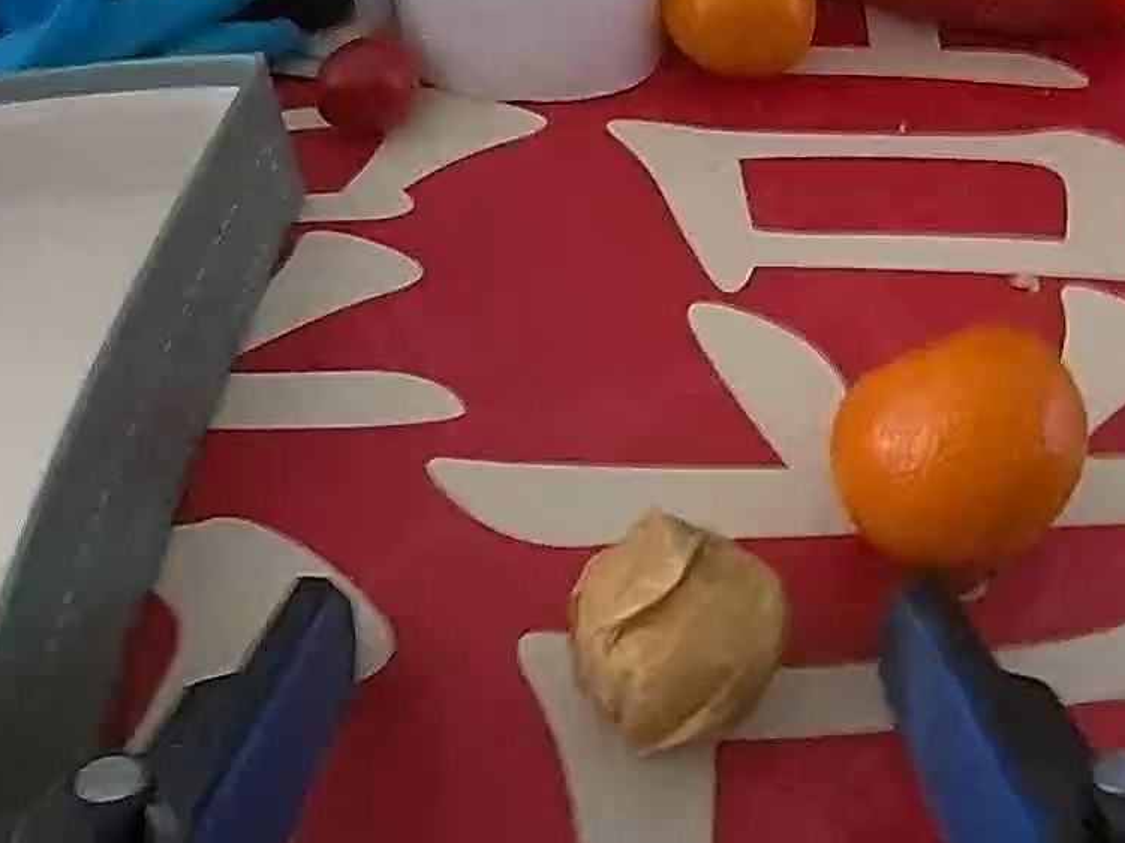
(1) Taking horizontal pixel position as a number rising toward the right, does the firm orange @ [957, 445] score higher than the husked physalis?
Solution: Yes
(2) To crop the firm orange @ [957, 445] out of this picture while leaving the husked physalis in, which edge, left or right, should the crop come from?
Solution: Right
